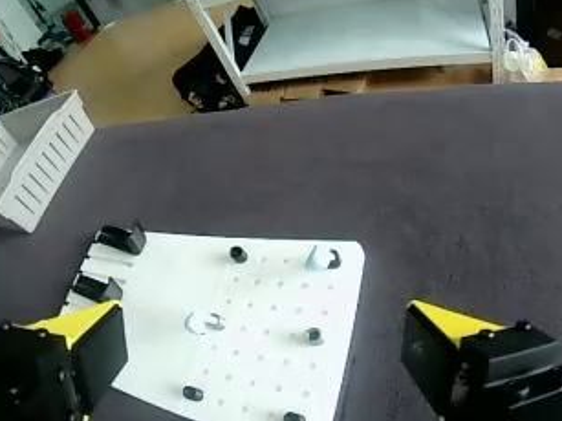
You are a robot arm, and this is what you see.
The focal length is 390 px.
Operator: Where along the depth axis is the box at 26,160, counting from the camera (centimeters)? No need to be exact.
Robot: 47 cm from the camera.
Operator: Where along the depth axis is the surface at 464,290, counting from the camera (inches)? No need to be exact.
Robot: 10 in, roughly.
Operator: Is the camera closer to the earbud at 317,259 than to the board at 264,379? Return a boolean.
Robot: False
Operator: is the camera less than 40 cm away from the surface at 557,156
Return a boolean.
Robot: True
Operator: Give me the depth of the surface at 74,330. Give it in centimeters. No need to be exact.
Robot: 8 cm, roughly.
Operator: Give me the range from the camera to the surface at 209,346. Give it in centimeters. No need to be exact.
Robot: About 29 cm.
